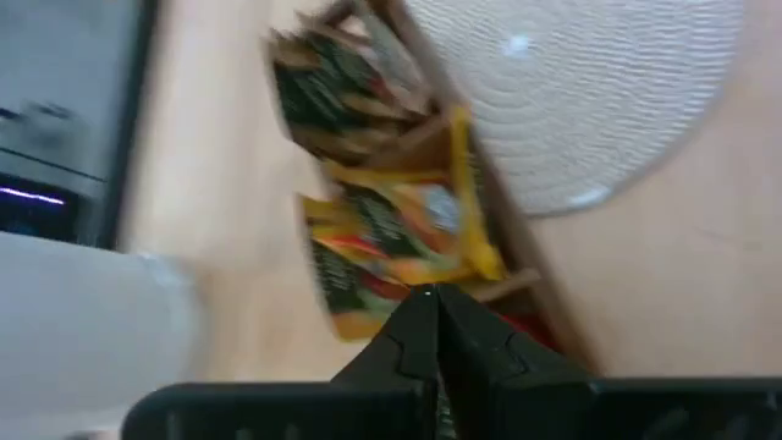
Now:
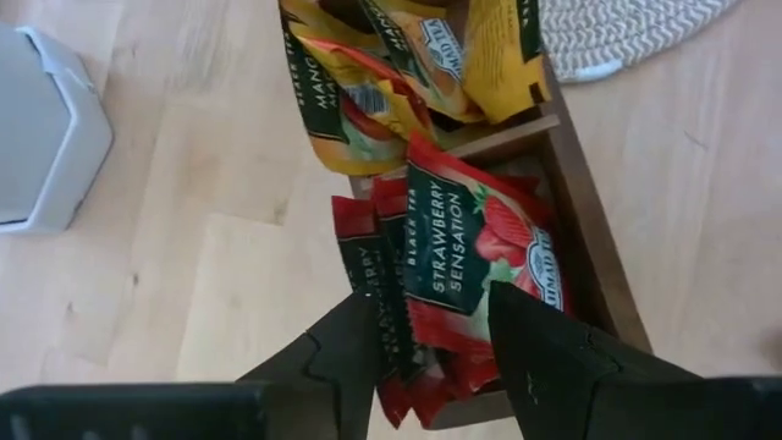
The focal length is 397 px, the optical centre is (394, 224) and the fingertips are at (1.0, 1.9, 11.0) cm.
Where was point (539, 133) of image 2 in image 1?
[524, 288]
